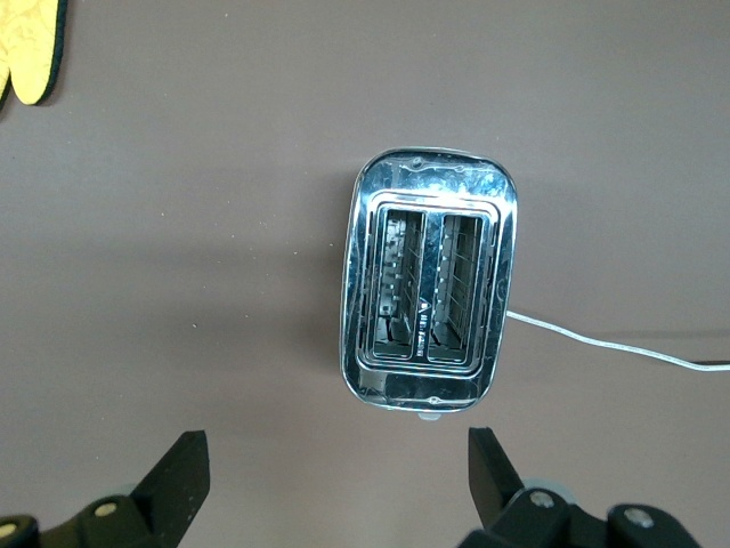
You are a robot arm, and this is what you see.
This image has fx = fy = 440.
farther from lens, the toaster at (x=431, y=291) or point (x=483, y=140)	Point (x=483, y=140).
farther from lens, point (x=356, y=311) or point (x=37, y=443)	Point (x=37, y=443).
point (x=149, y=212) range from camera	0.579m.
measured depth of point (x=476, y=107)	0.557m.
